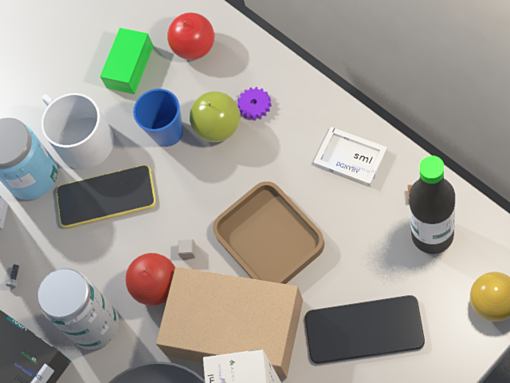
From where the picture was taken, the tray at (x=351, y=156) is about 1.63 meters away.
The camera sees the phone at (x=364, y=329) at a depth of 1.52 meters.
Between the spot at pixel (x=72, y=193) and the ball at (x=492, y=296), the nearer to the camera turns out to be the ball at (x=492, y=296).
